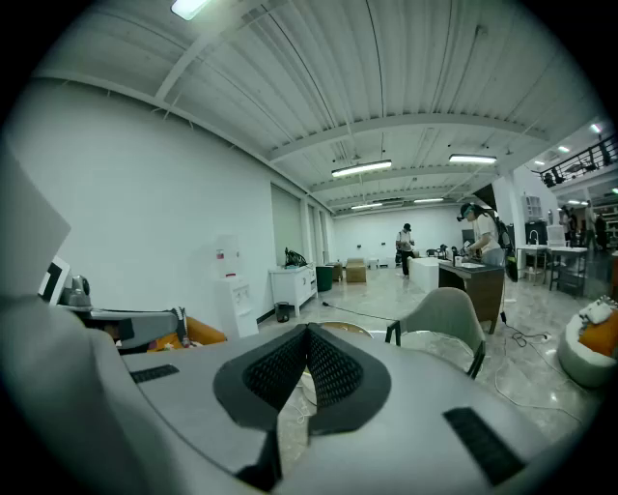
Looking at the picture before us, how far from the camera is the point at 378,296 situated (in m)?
2.81

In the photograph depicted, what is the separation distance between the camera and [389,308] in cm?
217.5

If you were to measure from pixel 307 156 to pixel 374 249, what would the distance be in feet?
13.21

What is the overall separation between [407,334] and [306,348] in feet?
6.41

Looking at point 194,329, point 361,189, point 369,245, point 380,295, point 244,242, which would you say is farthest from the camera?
point 369,245

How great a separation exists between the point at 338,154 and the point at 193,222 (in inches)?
107.85

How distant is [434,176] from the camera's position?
327.2cm

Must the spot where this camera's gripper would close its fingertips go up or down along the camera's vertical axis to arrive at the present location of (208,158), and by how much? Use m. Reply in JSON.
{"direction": "up", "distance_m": 1.225}

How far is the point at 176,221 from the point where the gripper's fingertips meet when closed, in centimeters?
168.6

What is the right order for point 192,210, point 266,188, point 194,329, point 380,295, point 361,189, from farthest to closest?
point 361,189, point 380,295, point 266,188, point 192,210, point 194,329

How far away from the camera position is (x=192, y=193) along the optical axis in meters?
1.28

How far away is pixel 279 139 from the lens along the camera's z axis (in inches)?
79.40

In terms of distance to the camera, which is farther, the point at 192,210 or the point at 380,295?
the point at 380,295

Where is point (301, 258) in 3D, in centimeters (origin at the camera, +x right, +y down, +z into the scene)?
(-13.0, 10.8, 267.4)

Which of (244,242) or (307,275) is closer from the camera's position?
(244,242)

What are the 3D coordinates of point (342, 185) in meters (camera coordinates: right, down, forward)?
(0.905, -1.830, 3.698)

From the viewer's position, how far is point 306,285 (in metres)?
2.67

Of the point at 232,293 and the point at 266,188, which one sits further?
the point at 266,188

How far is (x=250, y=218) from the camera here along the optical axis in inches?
83.26

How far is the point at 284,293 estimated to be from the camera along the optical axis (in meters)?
2.35

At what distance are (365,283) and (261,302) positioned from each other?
2863 millimetres

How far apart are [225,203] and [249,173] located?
777 millimetres

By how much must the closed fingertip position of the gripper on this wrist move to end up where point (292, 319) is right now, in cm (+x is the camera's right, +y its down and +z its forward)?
(-25.9, 100.7, 209.6)

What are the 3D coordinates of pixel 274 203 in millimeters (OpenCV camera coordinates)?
(-721, -1042, 2962)

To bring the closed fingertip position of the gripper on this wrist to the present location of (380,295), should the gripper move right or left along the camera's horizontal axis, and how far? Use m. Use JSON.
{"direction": "right", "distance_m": 1.521}

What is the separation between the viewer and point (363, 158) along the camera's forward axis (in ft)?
8.74

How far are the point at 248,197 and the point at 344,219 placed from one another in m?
4.01
